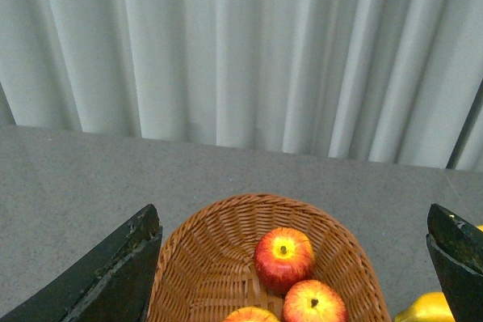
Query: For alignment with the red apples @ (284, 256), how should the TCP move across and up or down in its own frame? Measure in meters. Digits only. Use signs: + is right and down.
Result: [0.021, 0.217]
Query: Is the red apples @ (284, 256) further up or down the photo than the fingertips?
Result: down
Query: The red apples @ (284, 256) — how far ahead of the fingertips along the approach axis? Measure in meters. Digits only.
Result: 0.165
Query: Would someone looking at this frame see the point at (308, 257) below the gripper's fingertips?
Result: yes
